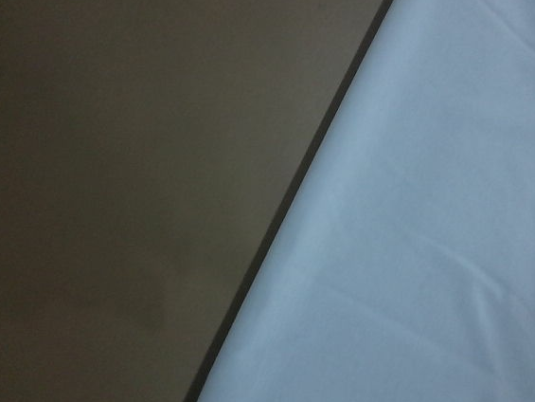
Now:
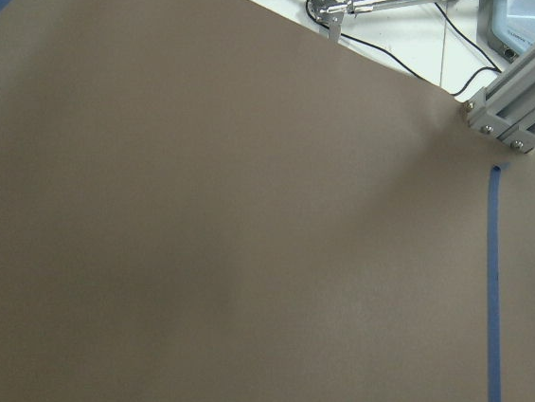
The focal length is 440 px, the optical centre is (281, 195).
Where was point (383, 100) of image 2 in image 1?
out of view
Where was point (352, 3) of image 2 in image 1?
out of view
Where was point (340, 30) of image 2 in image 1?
out of view
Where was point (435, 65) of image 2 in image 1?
out of view
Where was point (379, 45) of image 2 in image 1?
out of view
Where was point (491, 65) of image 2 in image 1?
out of view
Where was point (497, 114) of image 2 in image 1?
out of view
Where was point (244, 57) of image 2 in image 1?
out of view
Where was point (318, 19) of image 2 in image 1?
out of view
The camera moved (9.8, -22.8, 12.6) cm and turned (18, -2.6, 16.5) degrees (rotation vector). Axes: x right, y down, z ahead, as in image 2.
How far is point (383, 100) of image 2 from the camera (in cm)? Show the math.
Match in image 1: out of view, so can't triangulate
Depth ≈ 38.4 cm
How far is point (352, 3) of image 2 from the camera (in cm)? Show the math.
Match in image 1: out of view, so can't triangulate
Depth ≈ 56.1 cm
